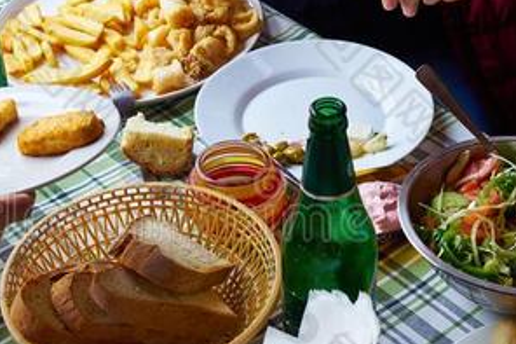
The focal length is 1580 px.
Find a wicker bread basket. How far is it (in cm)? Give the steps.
Location: (105, 229)
Edges: (4, 278), (279, 268)
Size in the image = √((279 − 4)² + (278 − 268)²) = 275 px
Actual size ≈ 24.0 cm
Depth = focal length × actual size ÷ size in the image = 1580 × 24.0 ÷ 275 = 137.9 cm
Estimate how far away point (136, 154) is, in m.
1.544
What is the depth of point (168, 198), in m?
1.406
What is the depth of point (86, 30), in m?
1.772
